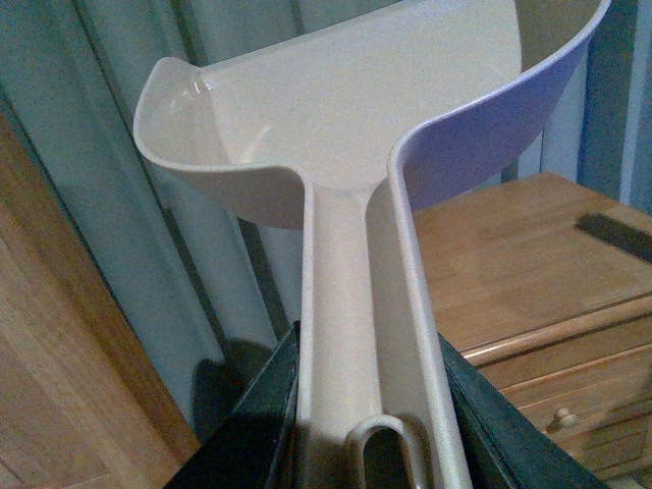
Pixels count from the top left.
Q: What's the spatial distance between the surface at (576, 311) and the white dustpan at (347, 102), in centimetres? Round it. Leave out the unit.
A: 39
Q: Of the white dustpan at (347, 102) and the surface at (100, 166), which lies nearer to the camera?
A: white dustpan at (347, 102)
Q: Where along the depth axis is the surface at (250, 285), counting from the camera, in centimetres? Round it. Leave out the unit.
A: 79
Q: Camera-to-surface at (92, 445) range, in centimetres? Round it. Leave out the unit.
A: 37
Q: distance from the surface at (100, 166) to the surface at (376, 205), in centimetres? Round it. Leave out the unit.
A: 70
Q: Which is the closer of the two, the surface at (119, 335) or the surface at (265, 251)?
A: surface at (119, 335)
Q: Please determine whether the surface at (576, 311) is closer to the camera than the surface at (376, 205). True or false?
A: false
